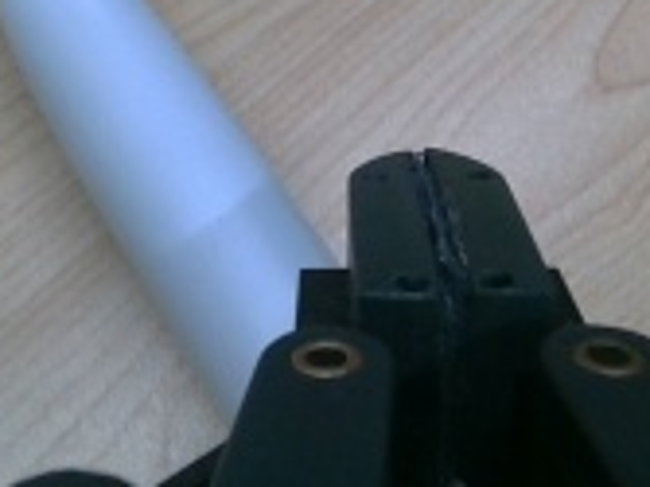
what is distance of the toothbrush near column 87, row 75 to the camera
about 13.1 centimeters
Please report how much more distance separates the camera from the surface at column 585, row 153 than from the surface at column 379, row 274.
about 6.6 centimeters
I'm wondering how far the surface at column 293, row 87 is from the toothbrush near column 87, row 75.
about 3.7 centimeters
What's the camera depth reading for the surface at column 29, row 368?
about 13.0 centimeters
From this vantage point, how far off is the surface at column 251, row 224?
about 11.3 centimeters
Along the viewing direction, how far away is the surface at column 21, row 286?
about 13.4 centimeters
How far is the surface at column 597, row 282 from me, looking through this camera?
about 13.9 centimeters
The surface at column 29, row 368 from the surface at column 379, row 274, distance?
about 7.1 centimeters
